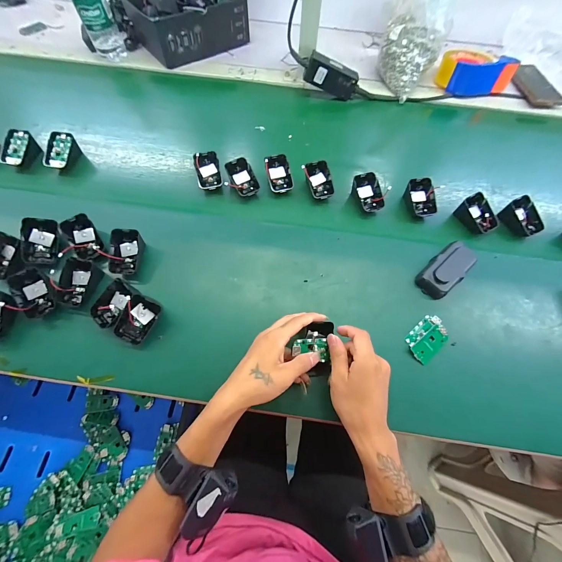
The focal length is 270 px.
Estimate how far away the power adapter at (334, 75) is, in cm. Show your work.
Edge pixels: (306, 65), (355, 91)
Physical size ≈ 12.0 cm
Apparent size = √((355 − 306)² + (91 − 65)²) = 55 px
Depth = focal length × physical size ÷ apparent size = 270 × 12.0 ÷ 55 = 58.9 cm
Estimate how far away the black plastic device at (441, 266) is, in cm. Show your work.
Edge pixels: (422, 292), (469, 248)
Physical size ≈ 10.3 cm
Apparent size = √((469 − 422)² + (292 − 248)²) = 64 px
Depth = focal length × physical size ÷ apparent size = 270 × 10.3 ÷ 64 = 43.5 cm
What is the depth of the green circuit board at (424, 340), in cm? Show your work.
Edge pixels: (442, 321), (411, 353)
Physical size ≈ 6.6 cm
Apparent size = √((442 − 411)² + (353 − 321)²) = 45 px
Depth = focal length × physical size ÷ apparent size = 270 × 6.6 ÷ 45 = 39.6 cm
